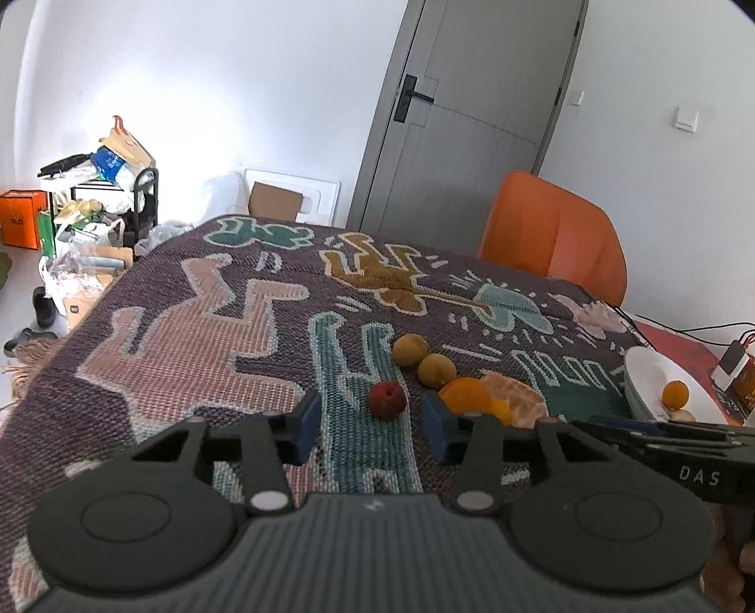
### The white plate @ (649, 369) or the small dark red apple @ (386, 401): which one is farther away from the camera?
The white plate

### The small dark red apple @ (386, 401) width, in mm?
Roughly 25mm

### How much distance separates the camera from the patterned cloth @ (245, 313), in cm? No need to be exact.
Roughly 28cm

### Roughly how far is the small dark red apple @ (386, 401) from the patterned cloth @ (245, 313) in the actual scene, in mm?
Roughly 140mm

